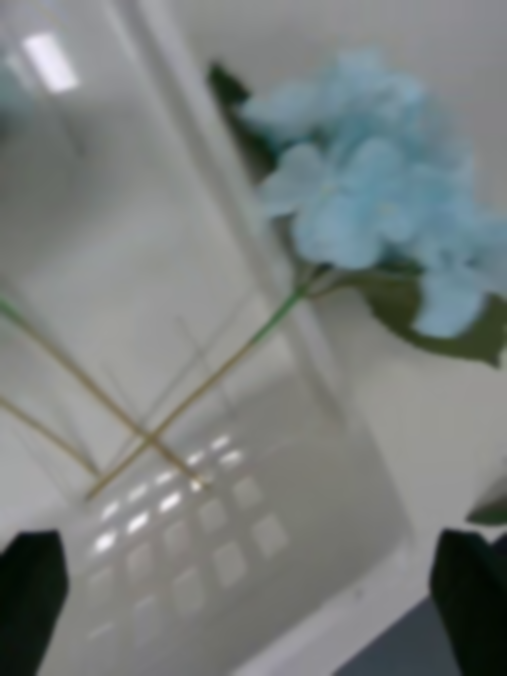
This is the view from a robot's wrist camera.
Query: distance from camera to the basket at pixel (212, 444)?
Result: About 27.0 centimeters.
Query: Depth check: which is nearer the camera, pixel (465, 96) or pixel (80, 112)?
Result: Pixel (80, 112).
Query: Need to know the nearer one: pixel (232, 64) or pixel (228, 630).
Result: Pixel (228, 630).
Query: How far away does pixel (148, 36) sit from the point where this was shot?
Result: About 20.2 centimeters.
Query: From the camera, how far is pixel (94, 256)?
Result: About 23.0 centimeters.
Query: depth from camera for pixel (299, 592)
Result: About 18.7 centimeters.
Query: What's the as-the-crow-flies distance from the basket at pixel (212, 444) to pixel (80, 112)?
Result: About 20.6 centimeters.
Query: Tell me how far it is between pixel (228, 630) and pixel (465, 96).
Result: About 35.7 centimeters.
